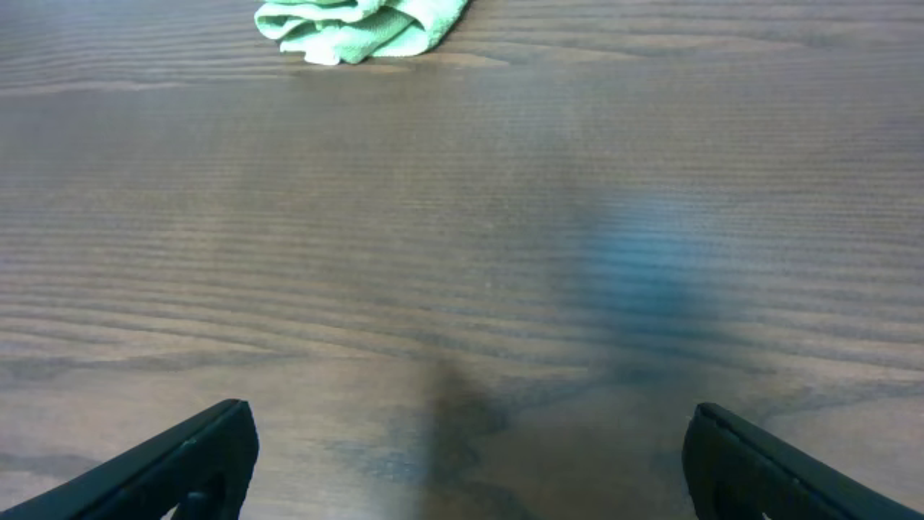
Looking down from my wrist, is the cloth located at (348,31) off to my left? yes
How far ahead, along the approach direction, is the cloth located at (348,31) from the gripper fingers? 24.2 centimetres
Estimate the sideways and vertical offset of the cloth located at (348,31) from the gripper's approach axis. left 7.0 centimetres, up 7.3 centimetres
